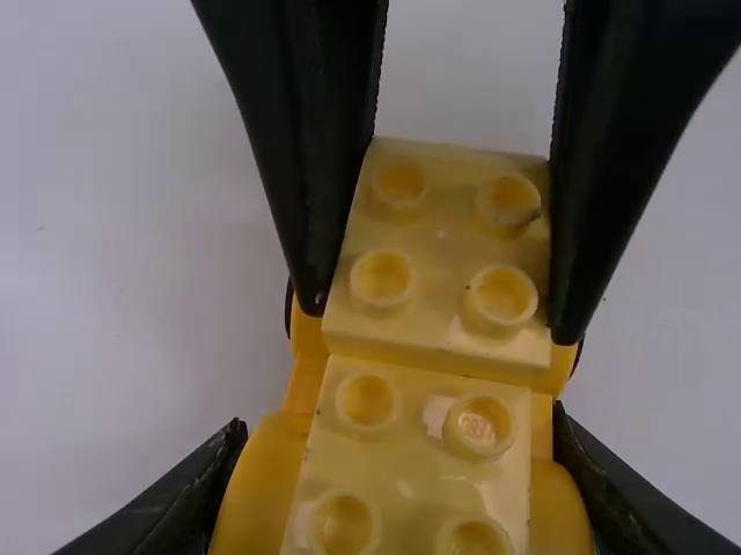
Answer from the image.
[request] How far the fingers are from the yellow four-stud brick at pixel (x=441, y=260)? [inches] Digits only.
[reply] 1.8
